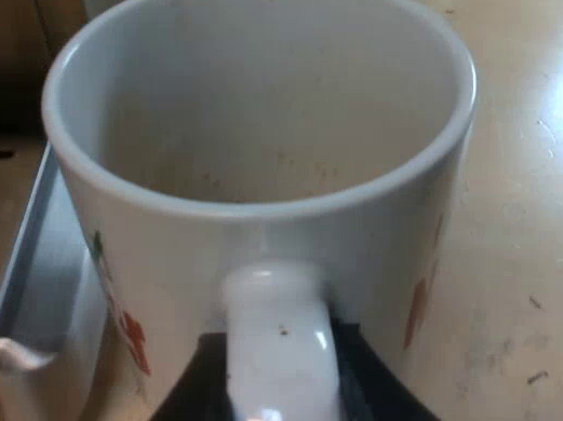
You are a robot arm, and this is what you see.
- What's the camera's distance to point x=457, y=409?
- 10.3 inches
- How far back from the lens is point x=514, y=25?
- 16.9 inches
- Which one's nearer, point x=104, y=358 or point x=138, y=304?
- point x=138, y=304
